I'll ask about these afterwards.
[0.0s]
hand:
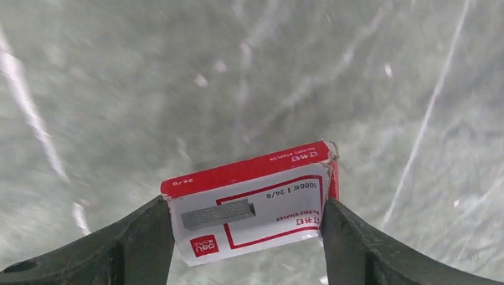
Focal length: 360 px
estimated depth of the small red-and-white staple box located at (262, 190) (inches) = 5.5
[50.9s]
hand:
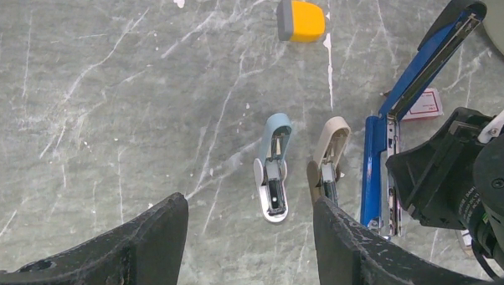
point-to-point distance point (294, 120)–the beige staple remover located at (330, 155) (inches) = 2.5
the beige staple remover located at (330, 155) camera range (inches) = 14.4
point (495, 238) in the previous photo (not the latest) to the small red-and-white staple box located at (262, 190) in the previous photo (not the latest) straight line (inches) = 8.2
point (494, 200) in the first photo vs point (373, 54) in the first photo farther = point (494, 200) in the first photo
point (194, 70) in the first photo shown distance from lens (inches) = 6.2
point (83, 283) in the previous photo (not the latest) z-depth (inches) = 2.7
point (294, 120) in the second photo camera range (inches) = 15.9
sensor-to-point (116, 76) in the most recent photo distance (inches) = 14.3
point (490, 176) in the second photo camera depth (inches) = 6.9
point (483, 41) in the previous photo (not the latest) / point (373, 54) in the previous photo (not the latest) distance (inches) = 2.6
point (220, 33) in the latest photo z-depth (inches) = 16.0
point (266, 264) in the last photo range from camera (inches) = 14.0
